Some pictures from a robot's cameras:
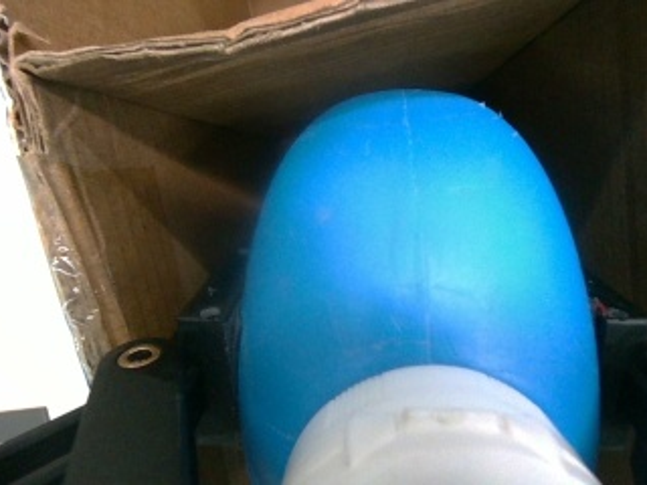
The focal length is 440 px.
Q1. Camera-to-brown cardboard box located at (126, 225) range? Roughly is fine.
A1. 0.08 meters

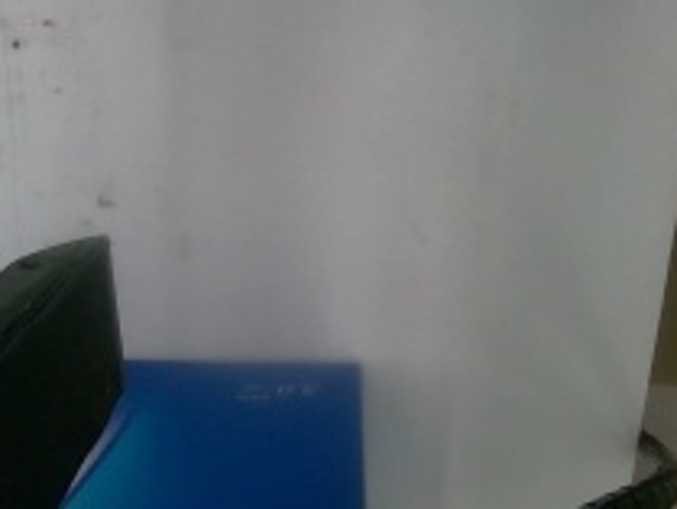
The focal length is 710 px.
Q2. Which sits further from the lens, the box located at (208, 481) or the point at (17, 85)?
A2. The point at (17, 85)

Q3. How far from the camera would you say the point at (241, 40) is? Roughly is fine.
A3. 0.29 meters

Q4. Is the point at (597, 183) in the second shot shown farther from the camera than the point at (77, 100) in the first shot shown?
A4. Yes

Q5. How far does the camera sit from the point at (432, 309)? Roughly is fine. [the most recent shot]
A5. 0.33 meters

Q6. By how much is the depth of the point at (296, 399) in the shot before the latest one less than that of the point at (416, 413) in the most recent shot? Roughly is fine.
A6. 0.28 meters

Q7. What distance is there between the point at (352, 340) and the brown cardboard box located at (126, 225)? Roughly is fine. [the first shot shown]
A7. 0.04 meters

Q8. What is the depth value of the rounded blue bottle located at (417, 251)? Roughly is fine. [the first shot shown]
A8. 0.06 meters

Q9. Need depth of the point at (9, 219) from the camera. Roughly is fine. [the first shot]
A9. 0.26 meters

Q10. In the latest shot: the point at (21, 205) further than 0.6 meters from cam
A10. No

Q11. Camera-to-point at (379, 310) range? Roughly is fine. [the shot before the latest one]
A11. 0.06 meters

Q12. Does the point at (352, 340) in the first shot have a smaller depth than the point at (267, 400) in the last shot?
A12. Yes

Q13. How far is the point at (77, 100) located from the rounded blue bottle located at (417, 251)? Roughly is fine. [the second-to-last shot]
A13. 0.06 meters

